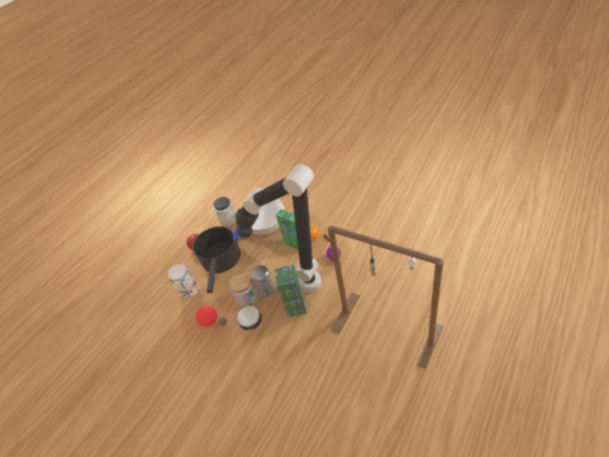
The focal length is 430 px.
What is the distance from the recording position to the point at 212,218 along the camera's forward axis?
194.2 centimetres

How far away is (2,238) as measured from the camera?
6.844 ft

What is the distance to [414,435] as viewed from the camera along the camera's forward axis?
1.204m

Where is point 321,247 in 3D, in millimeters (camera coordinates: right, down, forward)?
(69, 76, 1722)

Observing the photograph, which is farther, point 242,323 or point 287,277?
point 242,323

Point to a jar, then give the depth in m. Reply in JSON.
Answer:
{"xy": [243, 290], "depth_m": 1.523}

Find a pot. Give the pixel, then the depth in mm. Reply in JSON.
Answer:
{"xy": [214, 247], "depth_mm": 1813}

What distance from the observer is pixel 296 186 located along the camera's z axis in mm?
1168

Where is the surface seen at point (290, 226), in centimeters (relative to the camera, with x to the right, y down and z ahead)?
(-5.4, -0.6, 163.9)

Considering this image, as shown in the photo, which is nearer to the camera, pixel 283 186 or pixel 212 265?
pixel 283 186

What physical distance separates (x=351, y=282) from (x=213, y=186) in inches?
34.78

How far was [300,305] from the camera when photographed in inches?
58.59

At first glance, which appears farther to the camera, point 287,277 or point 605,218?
point 605,218

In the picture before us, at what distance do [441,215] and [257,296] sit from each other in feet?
2.601

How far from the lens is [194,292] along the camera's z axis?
1653 mm

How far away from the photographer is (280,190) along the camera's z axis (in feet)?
4.099

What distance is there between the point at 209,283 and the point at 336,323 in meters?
0.468

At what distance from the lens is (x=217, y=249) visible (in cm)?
180.3

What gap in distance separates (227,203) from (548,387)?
130.8cm

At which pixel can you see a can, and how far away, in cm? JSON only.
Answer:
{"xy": [262, 281], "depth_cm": 152.8}
